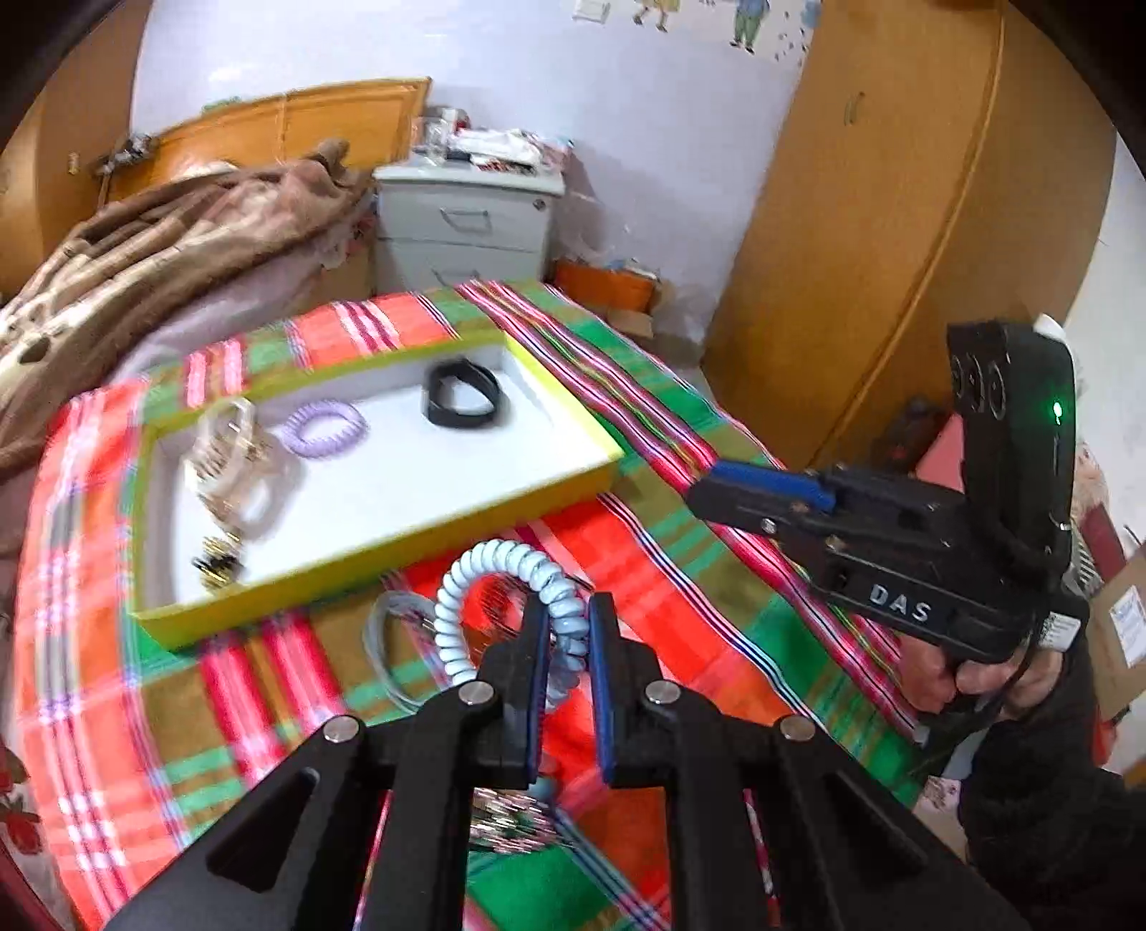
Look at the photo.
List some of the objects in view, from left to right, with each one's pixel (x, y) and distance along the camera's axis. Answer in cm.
purple spiral hair tie: [354, 428]; 25.8 cm
gray nightstand: [450, 224]; 78.7 cm
black wristband: [480, 378]; 31.0 cm
orange box: [594, 288]; 112.7 cm

